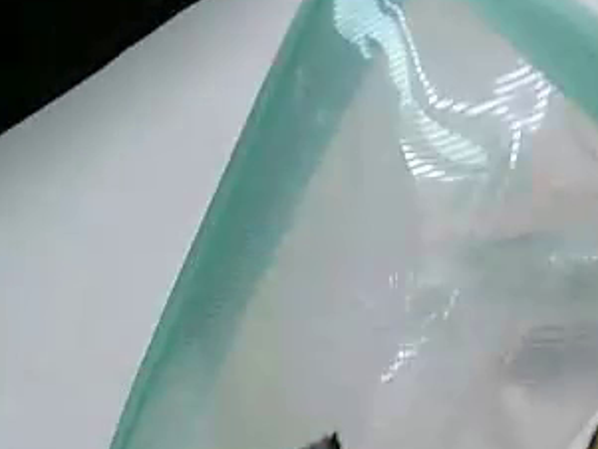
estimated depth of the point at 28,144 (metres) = 0.496
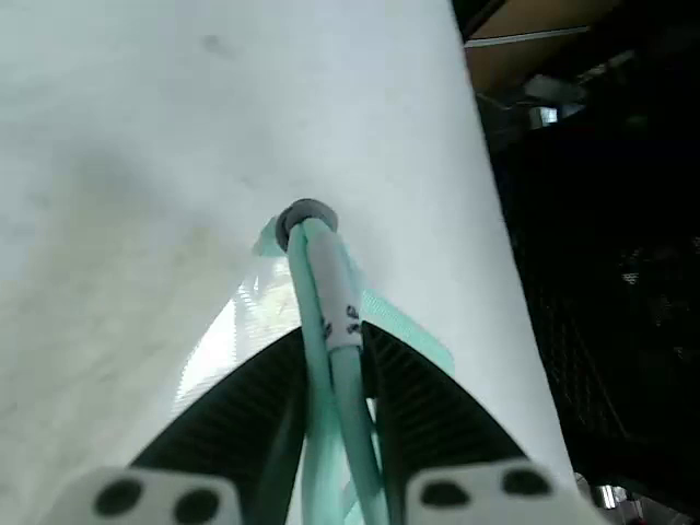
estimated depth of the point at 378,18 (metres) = 0.366
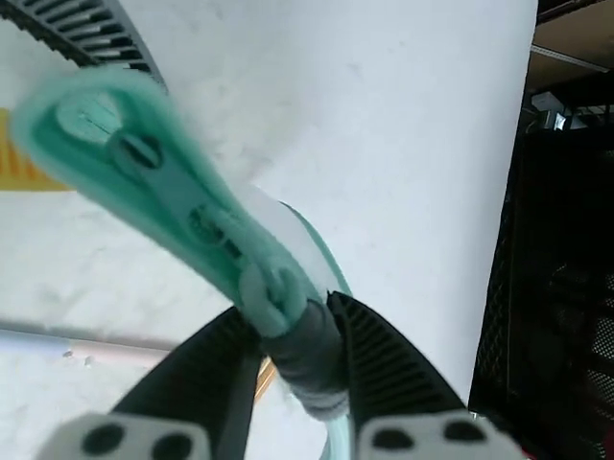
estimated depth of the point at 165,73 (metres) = 0.274
